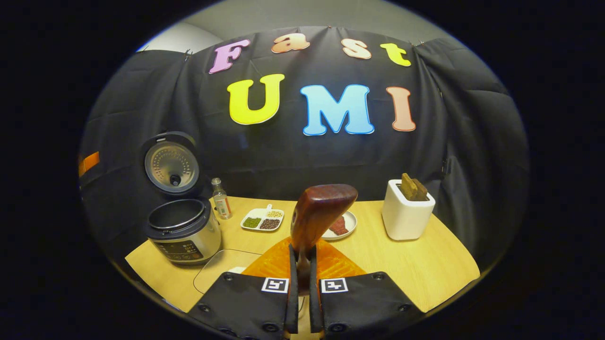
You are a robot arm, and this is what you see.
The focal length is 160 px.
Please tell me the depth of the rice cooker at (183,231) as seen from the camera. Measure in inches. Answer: 9.0 in or so.
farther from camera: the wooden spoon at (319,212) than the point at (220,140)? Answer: No
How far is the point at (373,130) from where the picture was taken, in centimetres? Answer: Maybe 74.0 cm.
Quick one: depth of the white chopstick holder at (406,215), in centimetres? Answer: 32.3 cm from the camera.
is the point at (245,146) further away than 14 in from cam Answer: Yes
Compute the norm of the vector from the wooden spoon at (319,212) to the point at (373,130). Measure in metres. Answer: ~0.808 m
